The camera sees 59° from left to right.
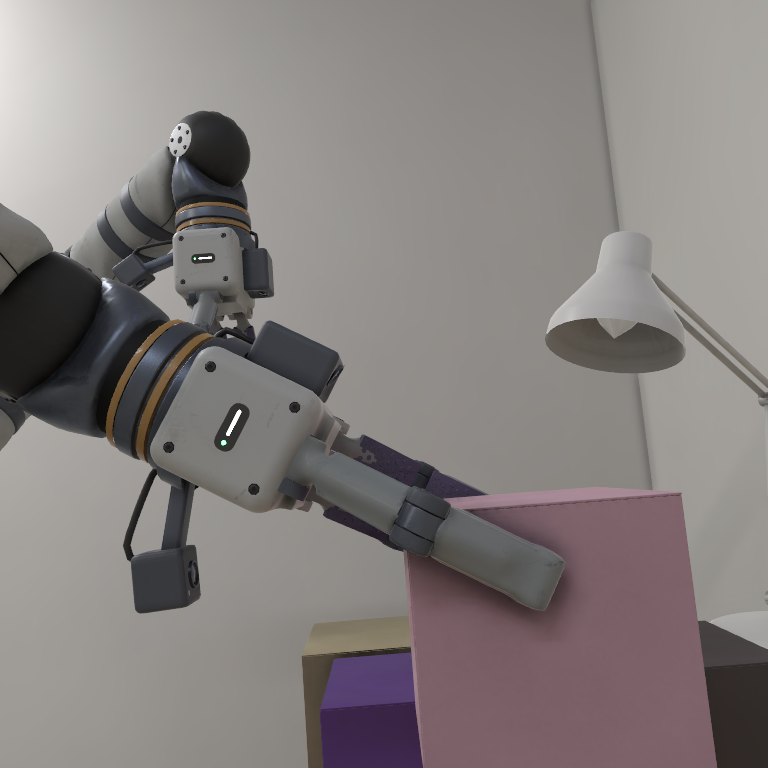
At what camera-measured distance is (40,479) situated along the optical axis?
55.55 inches

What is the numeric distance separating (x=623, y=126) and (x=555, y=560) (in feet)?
4.560

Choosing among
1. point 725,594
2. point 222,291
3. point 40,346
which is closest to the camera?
point 40,346

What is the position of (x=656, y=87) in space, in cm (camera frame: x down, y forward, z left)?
(-53.9, 124.2, -49.5)

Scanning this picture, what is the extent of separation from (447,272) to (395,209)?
18.0cm

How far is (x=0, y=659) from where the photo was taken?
136.5cm

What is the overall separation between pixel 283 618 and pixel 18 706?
548 millimetres

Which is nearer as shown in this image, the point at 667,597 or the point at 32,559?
the point at 667,597

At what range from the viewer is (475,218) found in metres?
1.482

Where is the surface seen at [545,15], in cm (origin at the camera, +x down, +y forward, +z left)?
(-83.2, 154.3, -36.5)

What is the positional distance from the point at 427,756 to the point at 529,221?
4.489 ft

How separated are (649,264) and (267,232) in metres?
0.961

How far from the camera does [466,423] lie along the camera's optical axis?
142.4 cm

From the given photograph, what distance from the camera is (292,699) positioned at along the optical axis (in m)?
1.354

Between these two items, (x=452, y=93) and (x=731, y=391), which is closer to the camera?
(x=731, y=391)

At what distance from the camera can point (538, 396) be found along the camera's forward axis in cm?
143.1

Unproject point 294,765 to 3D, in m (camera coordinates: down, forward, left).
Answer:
(0.747, 1.338, 0.175)

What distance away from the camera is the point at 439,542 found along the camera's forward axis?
0.749ft

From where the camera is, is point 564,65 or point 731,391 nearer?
point 731,391

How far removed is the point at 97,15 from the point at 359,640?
1.588 meters

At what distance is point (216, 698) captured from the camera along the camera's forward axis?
1.354 m

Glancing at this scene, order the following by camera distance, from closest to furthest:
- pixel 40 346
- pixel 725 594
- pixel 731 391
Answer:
pixel 40 346 < pixel 731 391 < pixel 725 594

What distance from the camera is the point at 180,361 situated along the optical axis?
0.276m
